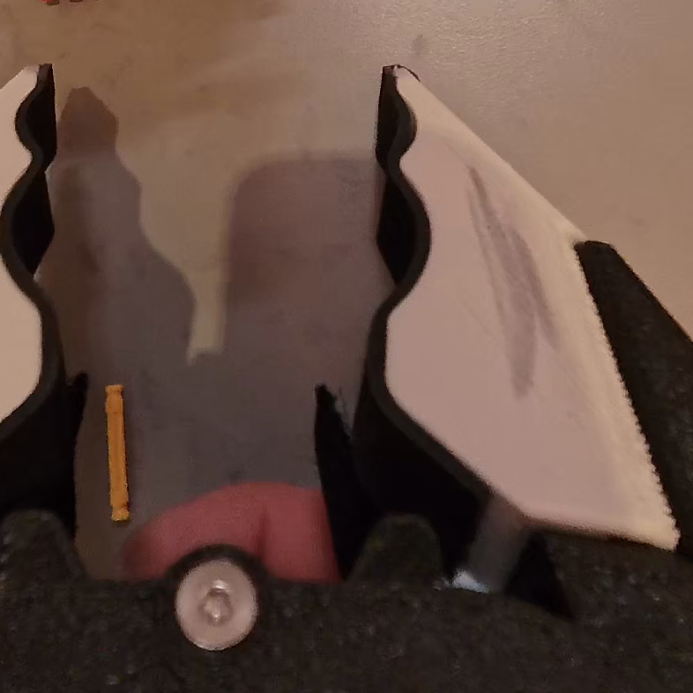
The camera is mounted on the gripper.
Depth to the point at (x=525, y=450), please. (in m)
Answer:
about 0.075 meters
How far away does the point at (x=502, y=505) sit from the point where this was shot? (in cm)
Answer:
about 7.2 centimeters
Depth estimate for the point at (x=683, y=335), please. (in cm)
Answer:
about 8.8 centimeters
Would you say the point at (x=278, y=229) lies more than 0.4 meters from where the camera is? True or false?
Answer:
false
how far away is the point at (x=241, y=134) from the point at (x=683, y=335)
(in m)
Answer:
about 0.097 meters
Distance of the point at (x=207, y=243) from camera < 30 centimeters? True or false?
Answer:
true
